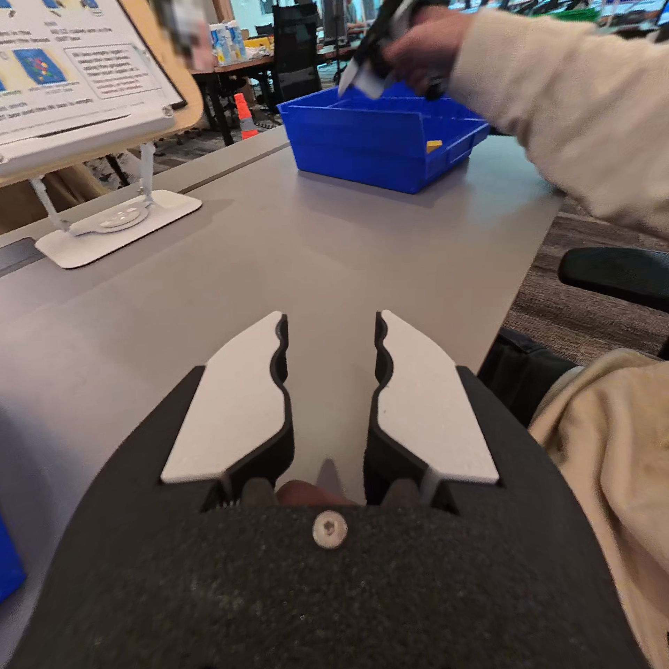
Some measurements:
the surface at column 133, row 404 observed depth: 22 centimeters.
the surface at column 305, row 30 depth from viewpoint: 230 centimeters.
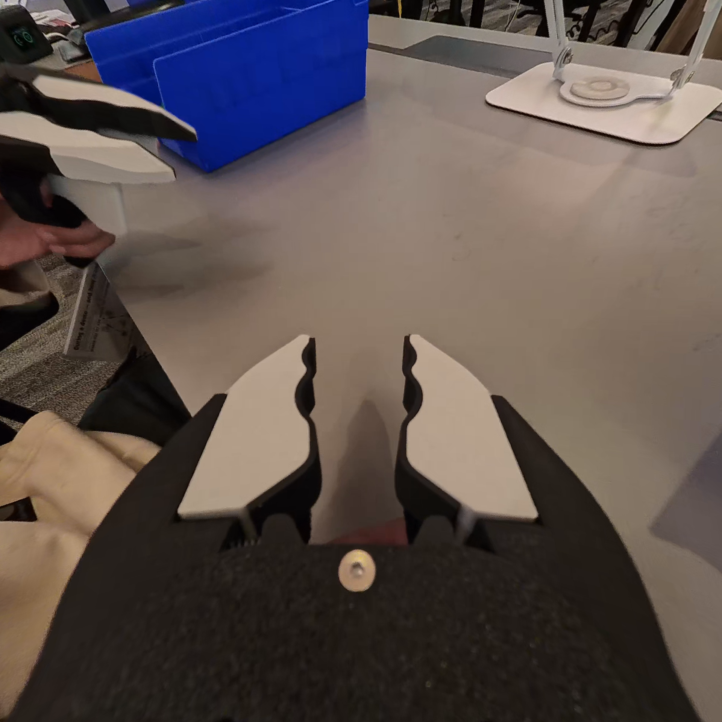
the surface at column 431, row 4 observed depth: 262 centimeters.
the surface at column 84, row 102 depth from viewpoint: 19 centimeters.
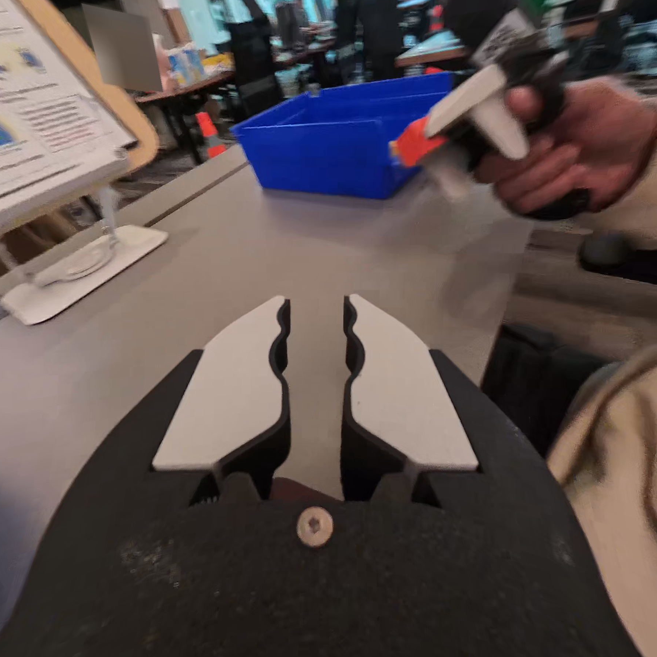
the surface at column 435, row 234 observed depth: 34 centimeters.
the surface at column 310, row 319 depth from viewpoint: 29 centimeters.
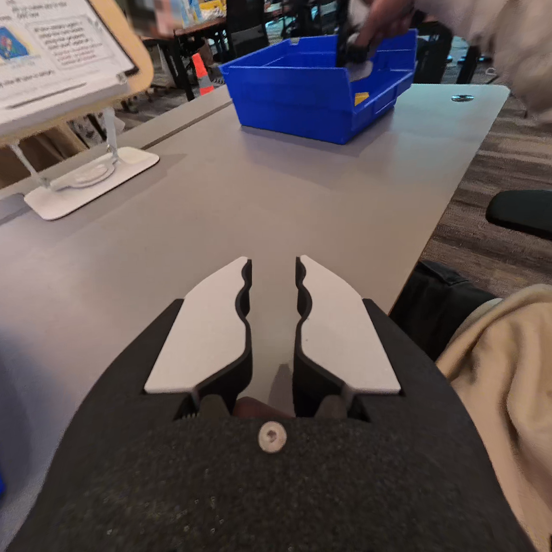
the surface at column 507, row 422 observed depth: 20 centimeters.
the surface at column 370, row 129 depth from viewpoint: 41 centimeters.
